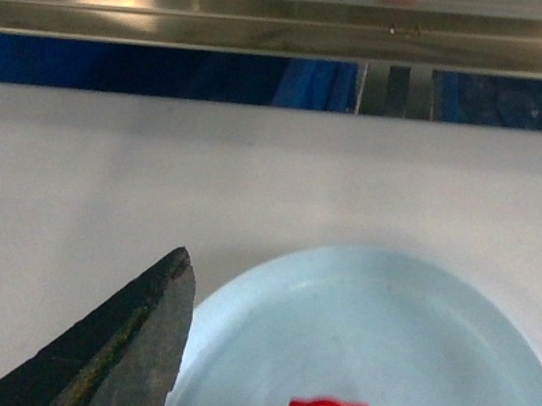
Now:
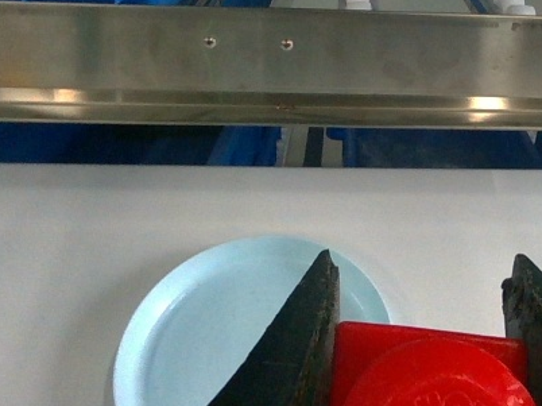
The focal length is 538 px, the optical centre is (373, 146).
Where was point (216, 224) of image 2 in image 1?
[285, 207]
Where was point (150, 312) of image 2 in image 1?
hidden
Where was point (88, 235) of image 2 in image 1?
[101, 206]
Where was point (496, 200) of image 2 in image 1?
out of view
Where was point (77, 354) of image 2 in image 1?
out of view
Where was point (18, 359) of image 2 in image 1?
out of view
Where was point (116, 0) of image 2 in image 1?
out of view
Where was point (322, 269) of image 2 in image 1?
on the gripper
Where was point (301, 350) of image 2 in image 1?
on the gripper
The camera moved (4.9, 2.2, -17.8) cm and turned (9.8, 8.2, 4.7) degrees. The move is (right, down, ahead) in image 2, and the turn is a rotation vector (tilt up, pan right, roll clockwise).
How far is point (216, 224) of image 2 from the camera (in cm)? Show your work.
Same point in image 1: (285, 207)
Lens distortion: small
With the camera's turn undone = (285, 207) rotated by (-9.8, -8.2, -4.7) degrees = (208, 318)
Shift in y = 318 - 224 = 94 px
Pixels from centre = 318 - 146 = 172 px
Depth = (focal length × move down - pixels from centre × move ahead) / shift = (538 × 2.2 - 172 × (-17.8)) / 94 = (1183.6 - (-3061.6)) / 94 = 4245.2 / 94 = 45.2 cm
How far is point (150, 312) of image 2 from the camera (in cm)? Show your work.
Same point in image 1: hidden, so can't triangulate
Estimated depth ≈ 37.2 cm
